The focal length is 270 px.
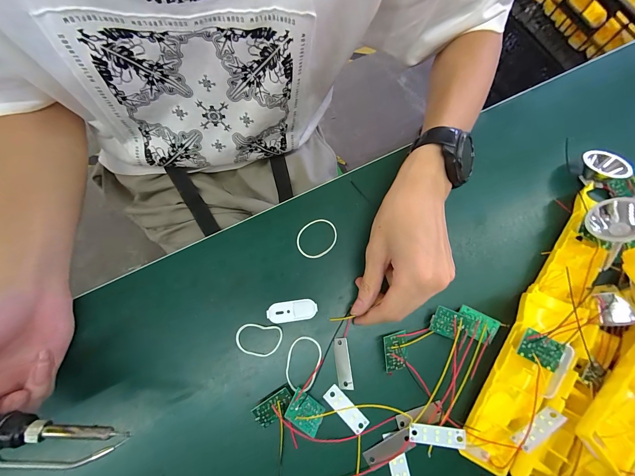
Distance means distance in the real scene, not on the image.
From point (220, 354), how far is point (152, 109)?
0.280m

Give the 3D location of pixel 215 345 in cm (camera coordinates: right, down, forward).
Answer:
(-10.1, 10.7, 27.2)

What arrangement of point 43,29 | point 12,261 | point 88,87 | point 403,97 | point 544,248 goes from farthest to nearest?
point 403,97 > point 544,248 > point 88,87 > point 12,261 > point 43,29

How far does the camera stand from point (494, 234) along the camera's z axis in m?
0.307

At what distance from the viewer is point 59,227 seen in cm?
28.7

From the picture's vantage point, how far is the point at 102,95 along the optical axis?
10.96 inches

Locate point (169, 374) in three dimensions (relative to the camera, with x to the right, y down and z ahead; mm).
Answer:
(-145, 135, 270)

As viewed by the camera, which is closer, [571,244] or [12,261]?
[12,261]

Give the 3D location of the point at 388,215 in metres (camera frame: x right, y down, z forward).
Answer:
(0.064, -0.020, 0.244)

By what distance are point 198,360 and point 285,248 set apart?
0.140 m

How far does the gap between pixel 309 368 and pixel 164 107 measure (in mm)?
328

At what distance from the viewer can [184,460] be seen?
0.247 m

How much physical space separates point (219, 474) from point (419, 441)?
0.180 m

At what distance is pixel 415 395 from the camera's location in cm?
26.8

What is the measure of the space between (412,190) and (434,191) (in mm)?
23

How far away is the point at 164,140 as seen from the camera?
1.149ft

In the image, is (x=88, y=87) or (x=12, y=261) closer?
(x=12, y=261)

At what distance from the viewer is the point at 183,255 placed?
29.4 centimetres

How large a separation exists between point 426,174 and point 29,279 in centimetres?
36.5

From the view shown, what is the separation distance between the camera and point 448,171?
0.253m

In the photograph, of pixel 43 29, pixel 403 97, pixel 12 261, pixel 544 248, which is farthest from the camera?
pixel 403 97

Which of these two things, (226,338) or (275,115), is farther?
(275,115)

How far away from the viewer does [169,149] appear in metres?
0.356
